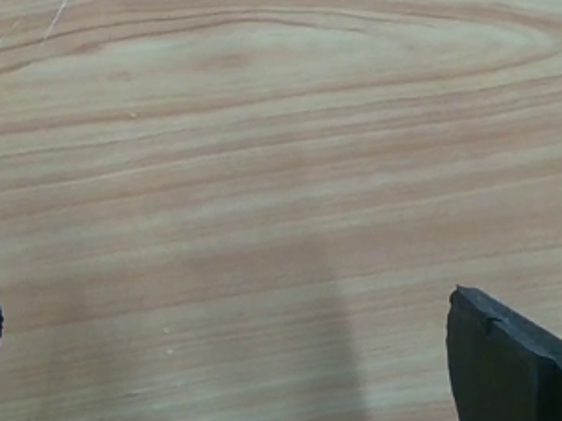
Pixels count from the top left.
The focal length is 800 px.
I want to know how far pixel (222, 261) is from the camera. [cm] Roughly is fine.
20 cm
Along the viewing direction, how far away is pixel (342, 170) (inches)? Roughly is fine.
9 in
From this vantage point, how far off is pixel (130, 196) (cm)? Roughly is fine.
20 cm
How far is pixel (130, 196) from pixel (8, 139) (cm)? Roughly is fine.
3 cm
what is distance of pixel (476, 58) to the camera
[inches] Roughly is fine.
9 in
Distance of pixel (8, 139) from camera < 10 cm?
no
